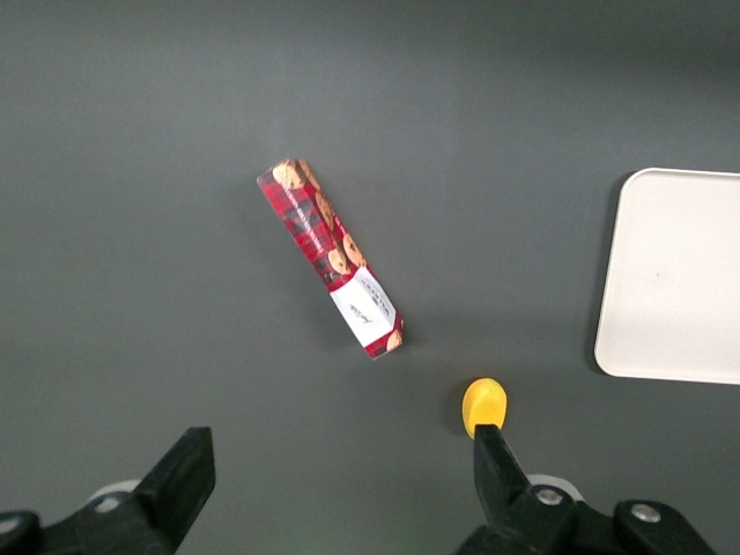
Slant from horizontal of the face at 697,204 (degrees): 1 degree
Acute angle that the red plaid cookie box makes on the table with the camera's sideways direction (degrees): 59 degrees
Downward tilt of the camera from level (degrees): 80 degrees
